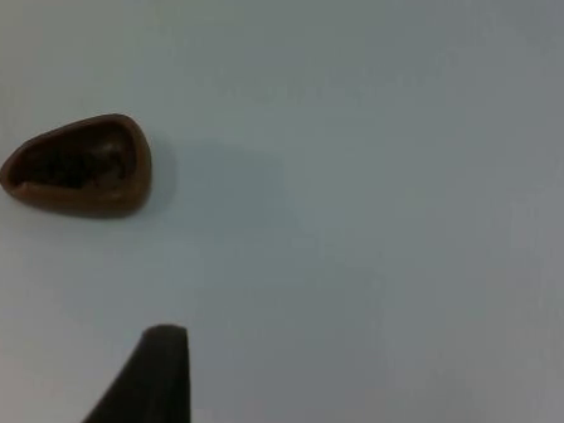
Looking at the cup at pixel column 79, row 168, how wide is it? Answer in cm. approx. 9.3 cm
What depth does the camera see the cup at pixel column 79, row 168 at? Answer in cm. approx. 50.2 cm
